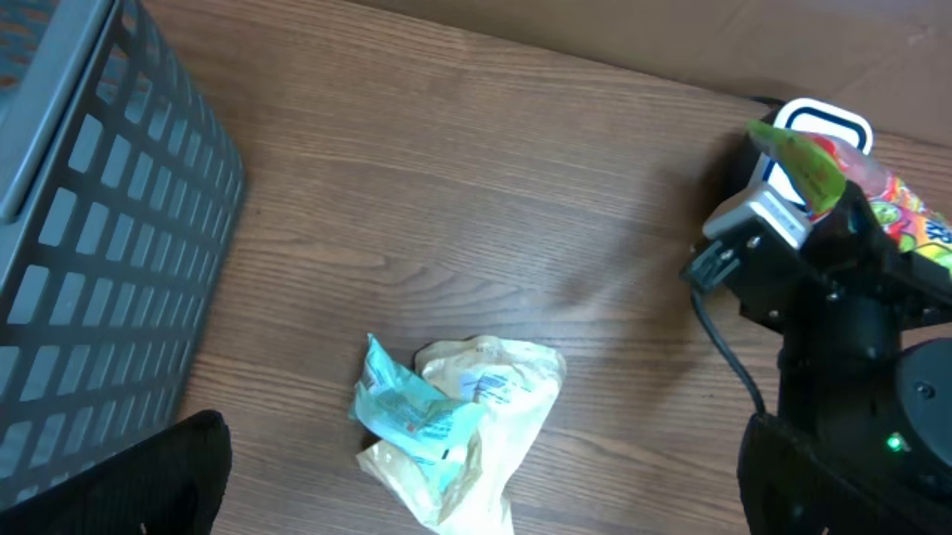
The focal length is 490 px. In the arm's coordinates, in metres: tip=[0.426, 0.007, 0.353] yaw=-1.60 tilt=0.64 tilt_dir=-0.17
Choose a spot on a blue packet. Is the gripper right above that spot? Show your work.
Blue packet: pixel (427, 422)
Where the gripper would land: (437, 374)
Offset right in the picture ~ -0.007 m
Offset up in the picture ~ -0.035 m
Picture right, in the arm's axes = (cos(yaw), sin(yaw)) = (cos(-1.60), sin(-1.60)) = (-0.029, -1.000)
Picture up, in the arm's axes = (-sin(yaw), cos(yaw)) = (1.000, -0.029)
Move = offset right * picture right + offset up * picture up = -0.007 * (-0.029, -1.000) + (-0.035) * (1.000, -0.029) = (-0.035, 0.008) m
Goal = tip + move = (0.426, 0.007) + (-0.035, 0.008) = (0.391, 0.015) m
Length of the move = sqrt((-0.035)**2 + 0.008**2) = 0.036 m
Lined up (within 0.02 m)? 0.036 >= 0.02, so no
